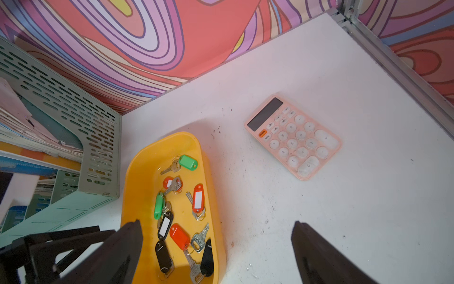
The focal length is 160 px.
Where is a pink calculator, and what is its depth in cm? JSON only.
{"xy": [301, 143], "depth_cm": 26.6}
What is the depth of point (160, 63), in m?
0.439
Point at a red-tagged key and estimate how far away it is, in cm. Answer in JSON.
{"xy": [180, 237], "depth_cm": 28.9}
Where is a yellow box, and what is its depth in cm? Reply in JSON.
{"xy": [152, 160], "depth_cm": 35.9}
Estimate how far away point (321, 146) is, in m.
0.255
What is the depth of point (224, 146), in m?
0.333
